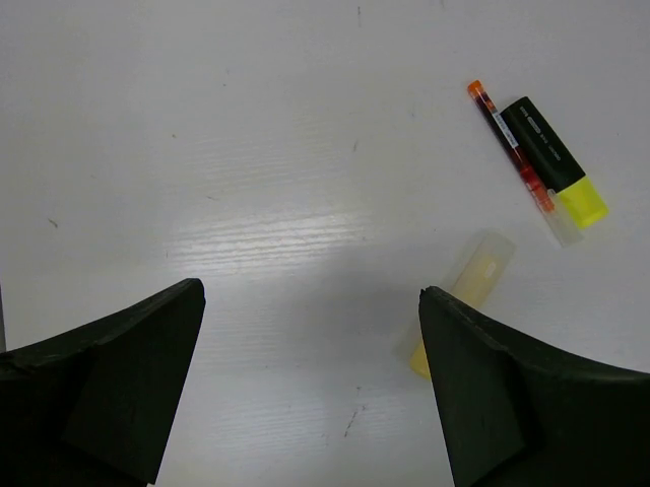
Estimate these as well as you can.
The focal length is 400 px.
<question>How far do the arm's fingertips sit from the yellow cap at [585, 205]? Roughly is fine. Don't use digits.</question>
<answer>twenty-four centimetres</answer>
